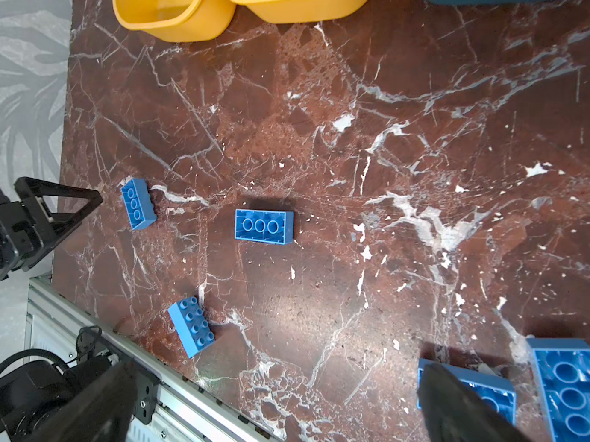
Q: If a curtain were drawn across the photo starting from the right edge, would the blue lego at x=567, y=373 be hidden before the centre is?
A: Yes.
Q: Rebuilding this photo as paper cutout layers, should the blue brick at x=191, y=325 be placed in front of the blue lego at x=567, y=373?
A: No.
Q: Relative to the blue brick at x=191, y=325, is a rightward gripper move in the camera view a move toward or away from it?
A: Away from.
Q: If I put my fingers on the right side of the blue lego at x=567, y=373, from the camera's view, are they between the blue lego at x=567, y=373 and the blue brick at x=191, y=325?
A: No.
